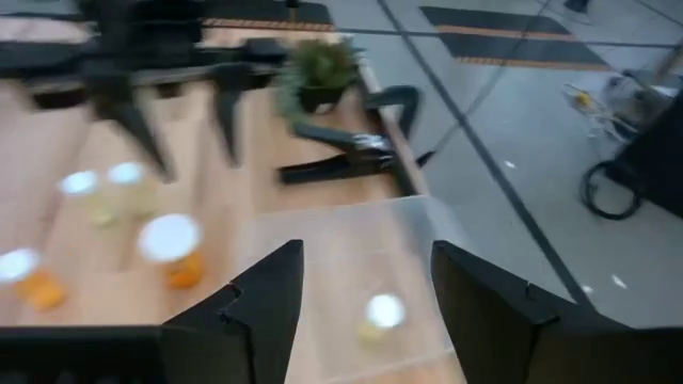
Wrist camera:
Input: An arrow drawn on the photo from the black clamp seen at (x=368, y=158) to the small bottle seen at (x=169, y=240) points which way horizontally, right or left?
(A) right (B) left
Output: B
Input: Which way, right or left, should the view swing so the shot moves off the black clamp and onto the small bottle seen at (x=169, y=240)?
(A) left (B) right
Output: A
Input: Which has less clearance from the photo's bottom edge, the black clamp or the small bottle seen at (x=169, y=240)?
(A) the small bottle (B) the black clamp
Output: A
Input: Making a collage where they overlap and the real depth order is kept, which of the small bottle seen at (x=169, y=240) or the black clamp goes in front?
(A) the small bottle (B) the black clamp
Output: A
Input: If a depth map placed the small bottle seen at (x=169, y=240) at the distance where the black clamp really is, would the mapped distance for the small bottle seen at (x=169, y=240) be too low or too high?
(A) too low (B) too high
Output: B
